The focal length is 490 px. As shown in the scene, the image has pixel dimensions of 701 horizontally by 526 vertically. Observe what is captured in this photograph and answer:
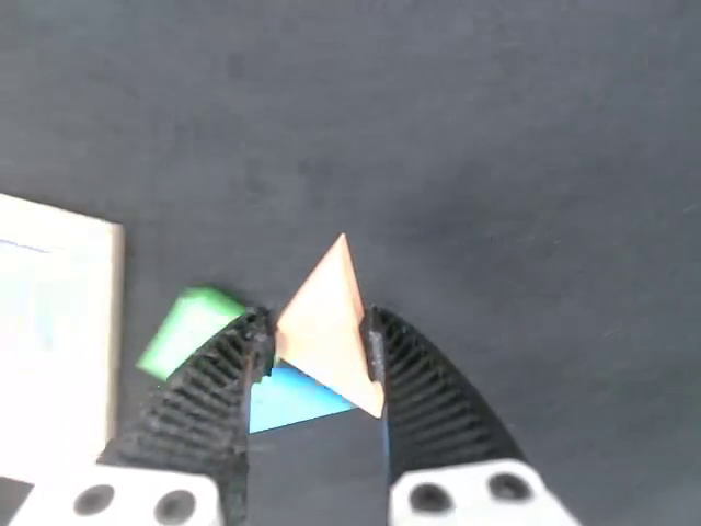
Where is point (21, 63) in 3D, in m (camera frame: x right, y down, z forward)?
(-0.097, -0.057, 0.140)

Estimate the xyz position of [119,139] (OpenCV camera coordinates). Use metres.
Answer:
(-0.073, -0.037, 0.149)

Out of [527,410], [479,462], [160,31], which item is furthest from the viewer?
[527,410]

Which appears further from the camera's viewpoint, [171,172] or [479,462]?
[171,172]

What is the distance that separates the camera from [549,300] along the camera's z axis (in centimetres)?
16.9

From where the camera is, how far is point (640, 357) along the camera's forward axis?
0.586ft

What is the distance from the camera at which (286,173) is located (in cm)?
15.3

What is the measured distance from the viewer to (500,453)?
0.276 feet

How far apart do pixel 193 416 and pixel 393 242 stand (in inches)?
3.48

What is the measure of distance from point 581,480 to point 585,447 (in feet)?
0.062

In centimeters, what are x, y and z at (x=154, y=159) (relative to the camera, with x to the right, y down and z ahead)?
(-6.3, -3.2, 15.2)

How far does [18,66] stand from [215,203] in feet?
0.216

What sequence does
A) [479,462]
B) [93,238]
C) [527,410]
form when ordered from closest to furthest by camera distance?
[479,462] < [93,238] < [527,410]

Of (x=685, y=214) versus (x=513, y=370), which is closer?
(x=685, y=214)

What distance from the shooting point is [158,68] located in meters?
0.140

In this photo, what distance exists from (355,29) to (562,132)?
66 millimetres

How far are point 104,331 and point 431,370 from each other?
126 millimetres

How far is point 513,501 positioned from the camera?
0.245 feet

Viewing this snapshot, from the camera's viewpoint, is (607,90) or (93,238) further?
(93,238)

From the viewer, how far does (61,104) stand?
0.476 ft

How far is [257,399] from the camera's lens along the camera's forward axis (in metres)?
0.179

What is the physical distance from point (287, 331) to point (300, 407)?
0.066m

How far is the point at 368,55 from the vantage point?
13.8 centimetres
